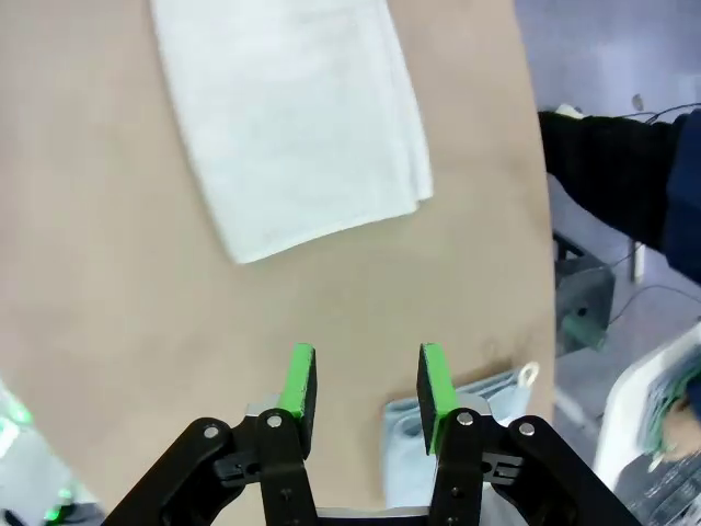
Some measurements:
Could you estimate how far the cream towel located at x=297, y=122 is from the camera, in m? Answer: 0.287 m.
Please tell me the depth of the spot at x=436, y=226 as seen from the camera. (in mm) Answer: 339 mm.
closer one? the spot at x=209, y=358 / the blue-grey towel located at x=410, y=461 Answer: The spot at x=209, y=358.
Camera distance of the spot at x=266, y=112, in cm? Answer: 28.0 cm.
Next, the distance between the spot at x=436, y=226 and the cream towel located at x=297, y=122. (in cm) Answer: 14.7 cm.
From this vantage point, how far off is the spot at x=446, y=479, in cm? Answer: 8.2 cm.
